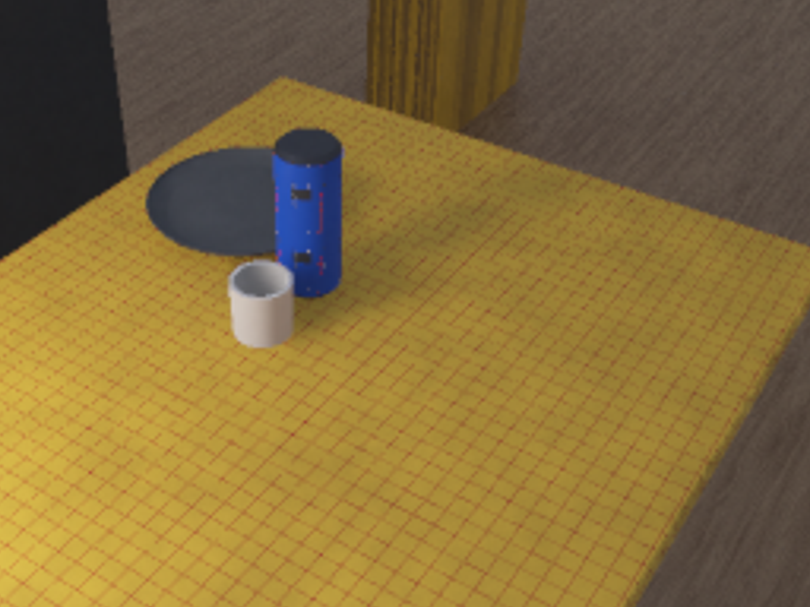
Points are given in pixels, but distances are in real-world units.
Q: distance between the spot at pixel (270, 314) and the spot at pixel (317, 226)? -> Around 8.1 centimetres.
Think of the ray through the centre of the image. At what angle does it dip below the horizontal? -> Around 38 degrees.
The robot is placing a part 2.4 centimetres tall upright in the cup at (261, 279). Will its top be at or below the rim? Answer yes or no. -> Yes.
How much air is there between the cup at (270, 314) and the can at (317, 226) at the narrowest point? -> Around 2.0 centimetres.
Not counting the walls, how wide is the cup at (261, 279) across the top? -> Around 4.3 centimetres.
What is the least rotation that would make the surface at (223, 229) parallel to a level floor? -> Around 0 degrees.
